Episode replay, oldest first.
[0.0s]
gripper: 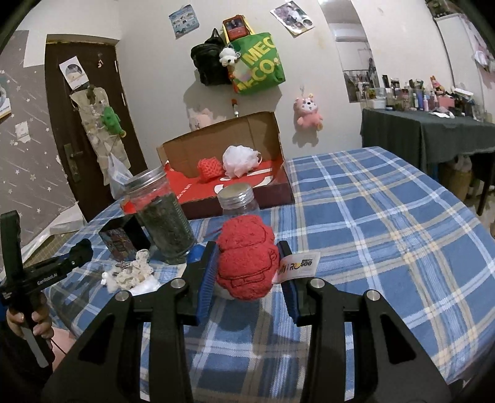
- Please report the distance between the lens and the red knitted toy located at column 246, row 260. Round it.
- about 10 centimetres
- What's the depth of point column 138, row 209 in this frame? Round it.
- about 21 centimetres
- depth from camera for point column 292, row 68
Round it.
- about 107 centimetres
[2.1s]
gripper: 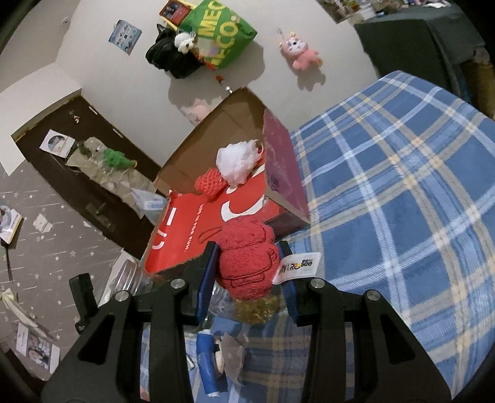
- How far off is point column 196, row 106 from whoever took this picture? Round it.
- about 114 centimetres
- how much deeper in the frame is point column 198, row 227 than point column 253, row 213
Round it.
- about 12 centimetres
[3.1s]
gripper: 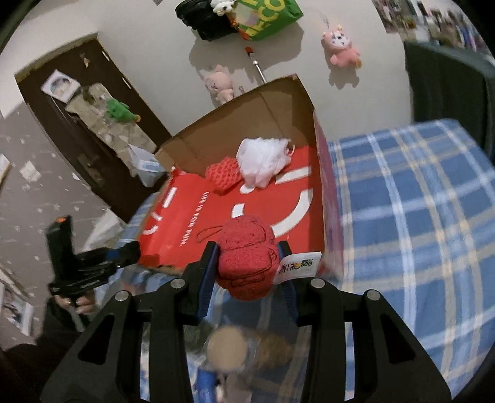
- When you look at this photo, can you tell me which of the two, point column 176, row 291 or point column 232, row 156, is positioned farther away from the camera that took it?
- point column 232, row 156
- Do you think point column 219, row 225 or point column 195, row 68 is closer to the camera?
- point column 219, row 225
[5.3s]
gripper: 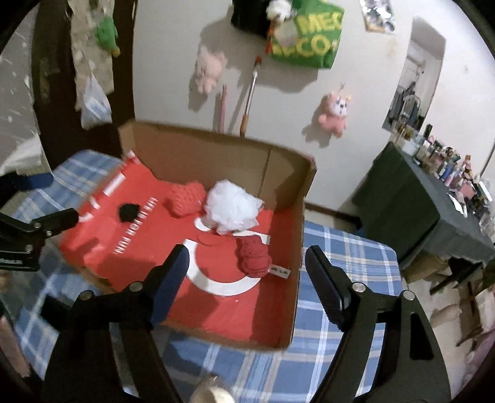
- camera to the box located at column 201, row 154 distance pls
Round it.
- about 33 centimetres
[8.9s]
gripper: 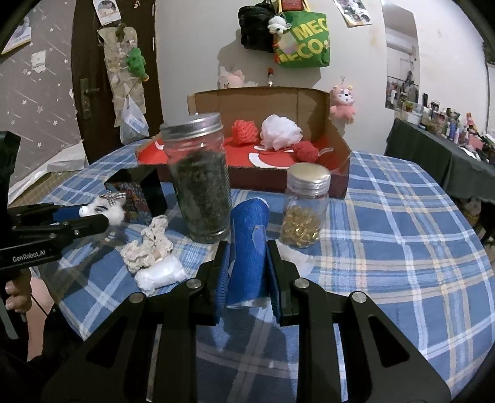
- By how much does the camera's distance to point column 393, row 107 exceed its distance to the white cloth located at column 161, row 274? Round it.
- about 78 centimetres
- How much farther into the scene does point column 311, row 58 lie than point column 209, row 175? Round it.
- about 65 centimetres
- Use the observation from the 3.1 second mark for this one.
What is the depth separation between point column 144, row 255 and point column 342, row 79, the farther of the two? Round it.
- about 51 centimetres
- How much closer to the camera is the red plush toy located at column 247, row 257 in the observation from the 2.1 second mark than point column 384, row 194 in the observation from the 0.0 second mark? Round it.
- 13 centimetres
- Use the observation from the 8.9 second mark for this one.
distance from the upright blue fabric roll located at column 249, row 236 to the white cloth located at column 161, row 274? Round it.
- about 9 centimetres
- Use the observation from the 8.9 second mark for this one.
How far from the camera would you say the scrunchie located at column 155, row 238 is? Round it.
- about 19 centimetres
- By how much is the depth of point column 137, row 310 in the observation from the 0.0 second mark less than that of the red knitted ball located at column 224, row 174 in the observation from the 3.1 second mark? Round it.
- 29 centimetres
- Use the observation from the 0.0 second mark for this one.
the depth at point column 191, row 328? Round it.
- about 14 centimetres
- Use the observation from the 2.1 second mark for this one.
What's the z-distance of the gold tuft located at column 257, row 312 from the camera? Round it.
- about 16 centimetres
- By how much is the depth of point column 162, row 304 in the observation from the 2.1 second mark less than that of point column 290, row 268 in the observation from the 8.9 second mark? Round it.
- 3 centimetres
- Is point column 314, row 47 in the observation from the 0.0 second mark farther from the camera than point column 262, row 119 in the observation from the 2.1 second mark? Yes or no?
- yes
